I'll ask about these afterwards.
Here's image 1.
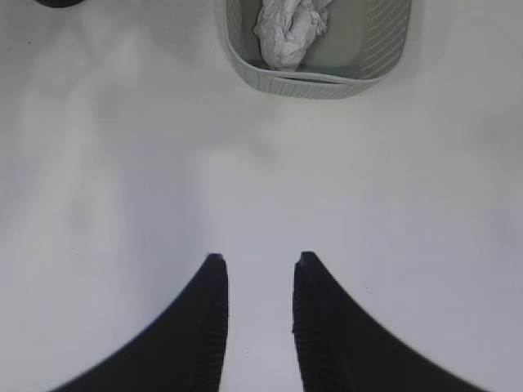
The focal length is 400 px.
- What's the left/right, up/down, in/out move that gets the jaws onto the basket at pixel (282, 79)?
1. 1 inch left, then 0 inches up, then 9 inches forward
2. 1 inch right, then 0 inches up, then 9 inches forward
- 2
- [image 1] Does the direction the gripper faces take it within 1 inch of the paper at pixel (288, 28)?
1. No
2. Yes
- 1
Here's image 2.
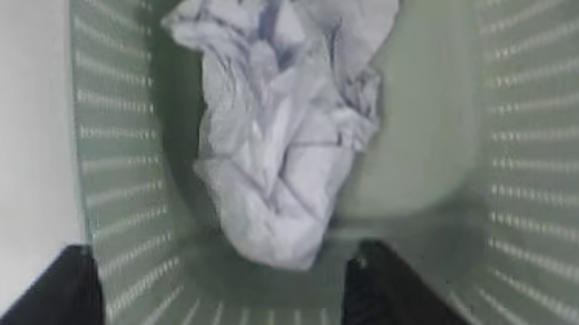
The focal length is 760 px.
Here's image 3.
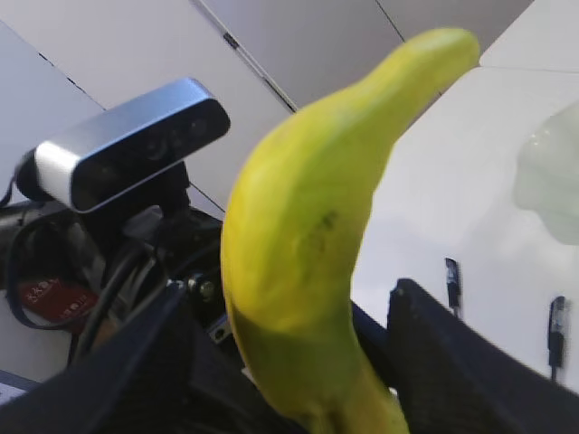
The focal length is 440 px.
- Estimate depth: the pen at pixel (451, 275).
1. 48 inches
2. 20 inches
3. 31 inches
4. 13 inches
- 2
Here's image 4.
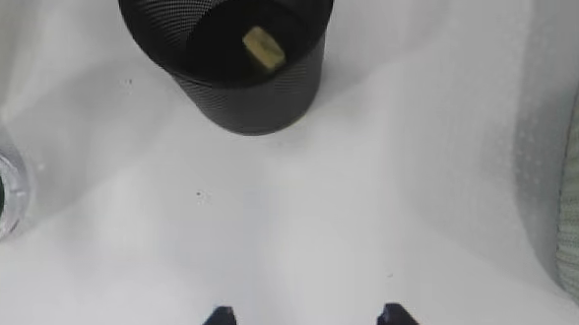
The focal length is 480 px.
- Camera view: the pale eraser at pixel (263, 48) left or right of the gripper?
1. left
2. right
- 1
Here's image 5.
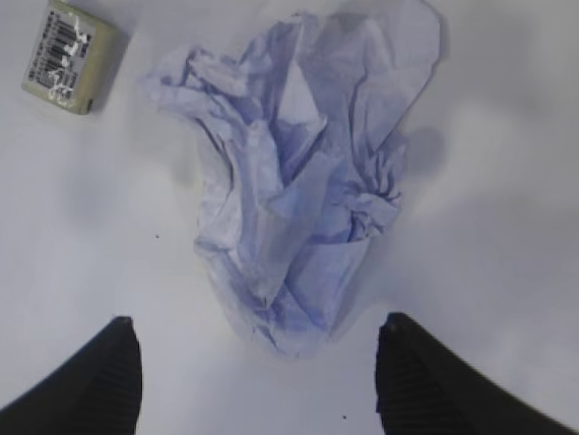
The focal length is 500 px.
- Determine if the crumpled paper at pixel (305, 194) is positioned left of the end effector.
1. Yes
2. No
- 2
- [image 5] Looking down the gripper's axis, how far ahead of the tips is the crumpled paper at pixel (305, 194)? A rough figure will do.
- 1 inch
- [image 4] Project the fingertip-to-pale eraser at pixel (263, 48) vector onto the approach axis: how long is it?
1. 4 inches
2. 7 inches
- 2
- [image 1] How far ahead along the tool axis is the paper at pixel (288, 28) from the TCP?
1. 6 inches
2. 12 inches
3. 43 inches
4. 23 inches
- 2
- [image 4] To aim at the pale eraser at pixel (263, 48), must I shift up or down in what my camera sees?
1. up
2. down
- 1
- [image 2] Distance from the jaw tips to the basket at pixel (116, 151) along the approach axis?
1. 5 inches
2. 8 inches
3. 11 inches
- 1
